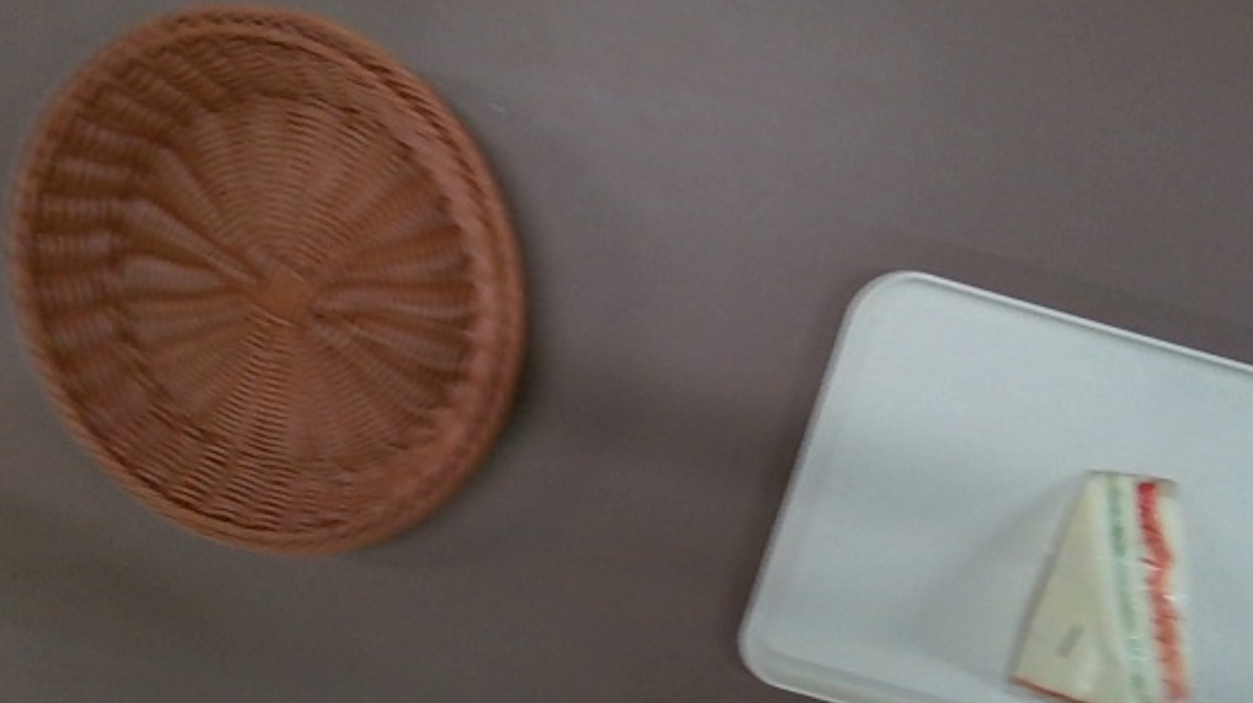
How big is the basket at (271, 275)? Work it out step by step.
Real size ~ 29.0 cm
Edges: (268, 10), (268, 550)
Apparent size = 550 - 10 = 540 px
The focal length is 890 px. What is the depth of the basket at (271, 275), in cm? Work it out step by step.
Distance = focal length * real size / apparent size = 890 * 29.0 / 540 = 47.8 cm
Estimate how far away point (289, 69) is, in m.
0.466
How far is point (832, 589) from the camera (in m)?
0.551
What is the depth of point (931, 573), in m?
0.543
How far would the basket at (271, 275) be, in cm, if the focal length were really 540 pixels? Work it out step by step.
Distance = focal length * real size / apparent size = 540 * 29.0 / 540 = 29.0 cm
